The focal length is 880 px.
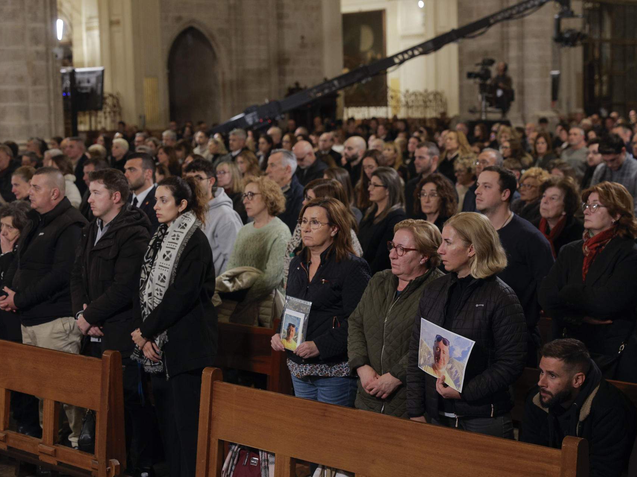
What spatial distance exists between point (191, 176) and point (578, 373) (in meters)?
2.63

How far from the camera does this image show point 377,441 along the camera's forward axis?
3270 millimetres

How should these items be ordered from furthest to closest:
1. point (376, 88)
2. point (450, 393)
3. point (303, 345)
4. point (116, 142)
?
1. point (376, 88)
2. point (116, 142)
3. point (303, 345)
4. point (450, 393)

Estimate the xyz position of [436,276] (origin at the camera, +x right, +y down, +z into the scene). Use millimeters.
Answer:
(539, 174, 4035)

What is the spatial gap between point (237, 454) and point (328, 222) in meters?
1.27

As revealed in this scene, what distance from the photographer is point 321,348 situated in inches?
169

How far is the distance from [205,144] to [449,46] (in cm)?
1752

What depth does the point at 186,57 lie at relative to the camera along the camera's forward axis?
22.1 metres

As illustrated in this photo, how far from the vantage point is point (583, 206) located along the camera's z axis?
5012 mm

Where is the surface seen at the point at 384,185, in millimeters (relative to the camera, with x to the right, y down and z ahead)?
(448, -365, 6008)

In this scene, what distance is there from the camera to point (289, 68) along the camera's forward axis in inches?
871

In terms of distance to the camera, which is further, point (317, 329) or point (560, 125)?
point (560, 125)

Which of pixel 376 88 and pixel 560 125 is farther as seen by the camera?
pixel 376 88

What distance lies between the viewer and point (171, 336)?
4.60 metres

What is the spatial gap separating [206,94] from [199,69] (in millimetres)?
624

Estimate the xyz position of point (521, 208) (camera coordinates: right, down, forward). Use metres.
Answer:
(1.62, -0.24, 7.02)

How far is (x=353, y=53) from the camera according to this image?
30.9 m

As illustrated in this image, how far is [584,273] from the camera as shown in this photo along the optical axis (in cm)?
451

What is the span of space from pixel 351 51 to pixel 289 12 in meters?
8.97

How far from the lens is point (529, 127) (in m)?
14.5

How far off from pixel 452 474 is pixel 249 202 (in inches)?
123

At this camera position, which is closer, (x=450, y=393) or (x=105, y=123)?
(x=450, y=393)

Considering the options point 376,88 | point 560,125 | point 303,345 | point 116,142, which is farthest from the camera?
point 376,88
